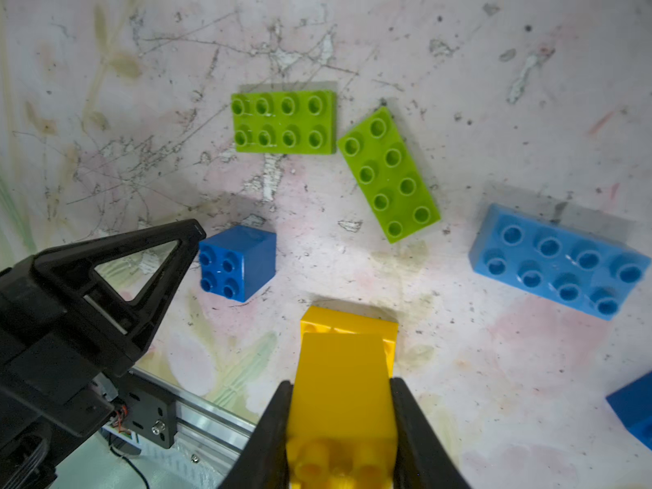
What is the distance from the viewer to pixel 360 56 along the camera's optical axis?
0.472ft

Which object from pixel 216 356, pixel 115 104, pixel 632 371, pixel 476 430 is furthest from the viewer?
pixel 216 356

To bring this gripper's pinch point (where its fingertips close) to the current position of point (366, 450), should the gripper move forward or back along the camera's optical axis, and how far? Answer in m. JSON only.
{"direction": "back", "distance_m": 0.020}

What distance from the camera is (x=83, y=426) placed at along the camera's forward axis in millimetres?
135

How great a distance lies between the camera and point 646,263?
11.2 centimetres

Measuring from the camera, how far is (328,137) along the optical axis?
154 millimetres

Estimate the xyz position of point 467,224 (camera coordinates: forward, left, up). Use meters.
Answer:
(0.150, -0.080, 0.011)

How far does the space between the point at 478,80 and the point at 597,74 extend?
0.156 feet

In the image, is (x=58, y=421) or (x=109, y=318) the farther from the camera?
(x=109, y=318)

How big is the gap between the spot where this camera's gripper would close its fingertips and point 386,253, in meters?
0.09

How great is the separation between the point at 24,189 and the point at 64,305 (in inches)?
9.66

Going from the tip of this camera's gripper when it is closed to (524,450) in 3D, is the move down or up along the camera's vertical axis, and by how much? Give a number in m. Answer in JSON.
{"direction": "down", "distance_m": 0.079}

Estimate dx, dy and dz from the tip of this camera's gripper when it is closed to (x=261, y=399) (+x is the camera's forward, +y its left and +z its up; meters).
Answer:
(0.157, 0.063, -0.082)

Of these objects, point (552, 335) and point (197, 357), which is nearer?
point (552, 335)

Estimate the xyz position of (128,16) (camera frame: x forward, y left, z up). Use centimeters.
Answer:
(18.3, 13.0, 14.0)

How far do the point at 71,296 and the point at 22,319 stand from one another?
0.02m

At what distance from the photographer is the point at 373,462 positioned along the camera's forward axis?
0.243 feet

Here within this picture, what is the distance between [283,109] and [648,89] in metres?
0.17

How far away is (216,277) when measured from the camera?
0.17 metres

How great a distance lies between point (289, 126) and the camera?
159 millimetres

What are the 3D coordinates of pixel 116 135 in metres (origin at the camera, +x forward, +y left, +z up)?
(0.218, 0.163, 0.079)

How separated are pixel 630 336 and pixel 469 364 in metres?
0.08

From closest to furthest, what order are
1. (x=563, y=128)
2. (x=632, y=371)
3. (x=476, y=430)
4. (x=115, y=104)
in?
(x=563, y=128)
(x=632, y=371)
(x=476, y=430)
(x=115, y=104)

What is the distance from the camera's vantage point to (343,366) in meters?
0.10

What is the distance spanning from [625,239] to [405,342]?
0.415 feet

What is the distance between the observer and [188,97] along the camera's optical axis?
7.35 inches

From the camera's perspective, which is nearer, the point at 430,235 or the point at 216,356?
the point at 430,235
